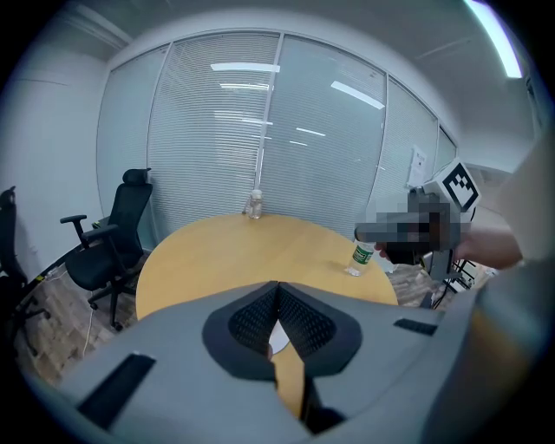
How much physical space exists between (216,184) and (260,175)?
36.1 centimetres

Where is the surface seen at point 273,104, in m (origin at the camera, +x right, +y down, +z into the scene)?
(-0.029, -0.861, 0.778)

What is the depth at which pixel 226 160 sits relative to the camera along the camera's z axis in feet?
2.979

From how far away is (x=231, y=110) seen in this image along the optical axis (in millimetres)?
770

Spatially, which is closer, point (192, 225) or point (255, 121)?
point (192, 225)

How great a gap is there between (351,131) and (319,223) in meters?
0.844

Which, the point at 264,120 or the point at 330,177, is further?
the point at 330,177

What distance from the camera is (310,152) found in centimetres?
92.4

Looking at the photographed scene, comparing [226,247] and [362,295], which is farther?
[226,247]

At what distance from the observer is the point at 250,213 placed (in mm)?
820

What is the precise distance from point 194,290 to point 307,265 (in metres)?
0.369

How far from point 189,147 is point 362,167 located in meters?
1.443

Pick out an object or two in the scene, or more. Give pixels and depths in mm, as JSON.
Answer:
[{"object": "plate", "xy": [280, 338], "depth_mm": 208}]

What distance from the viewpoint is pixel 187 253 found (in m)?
0.407

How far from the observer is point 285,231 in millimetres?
700

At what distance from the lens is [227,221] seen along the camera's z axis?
0.718m

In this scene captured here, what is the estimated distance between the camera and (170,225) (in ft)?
3.430

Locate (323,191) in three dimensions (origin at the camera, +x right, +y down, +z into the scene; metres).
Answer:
(0.378, -0.247, 1.040)
